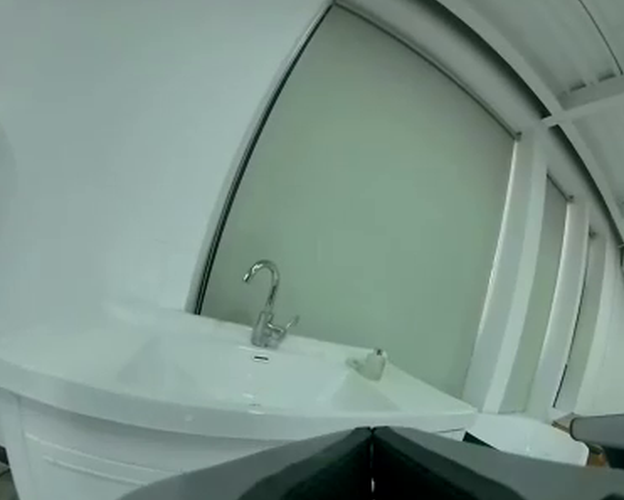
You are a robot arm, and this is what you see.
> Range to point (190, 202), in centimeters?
81.5cm
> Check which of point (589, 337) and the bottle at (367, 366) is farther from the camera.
point (589, 337)
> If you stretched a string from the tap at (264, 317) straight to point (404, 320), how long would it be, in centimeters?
74.9cm
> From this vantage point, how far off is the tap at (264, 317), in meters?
0.787m
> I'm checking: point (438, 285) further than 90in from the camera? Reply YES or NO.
NO
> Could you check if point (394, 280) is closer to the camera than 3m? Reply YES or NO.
YES
